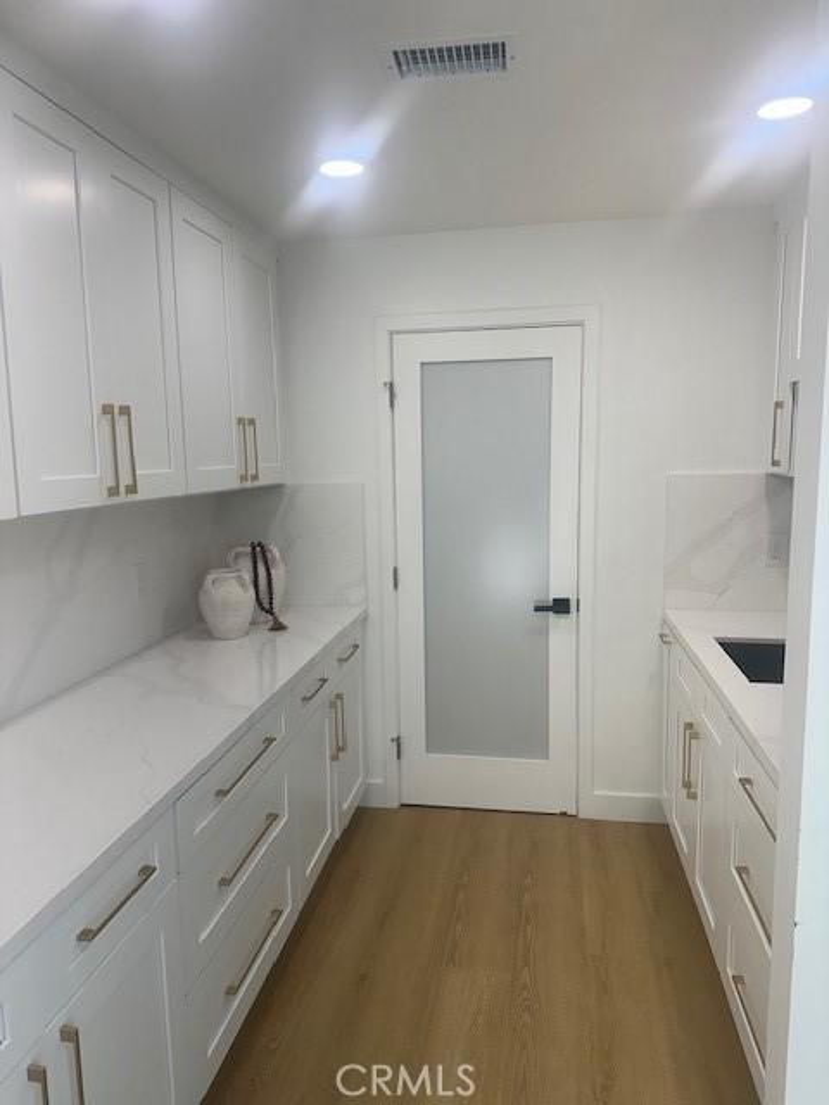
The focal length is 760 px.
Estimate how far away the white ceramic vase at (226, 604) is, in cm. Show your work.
Opposite edges: (227, 567), (227, 640)
Actual size ≈ 26.1 cm
Apparent size = 640 - 567 = 73 px
Distance from the camera = focal length × actual size / apparent size = 760 × 26.1 / 73 = 271.7 cm
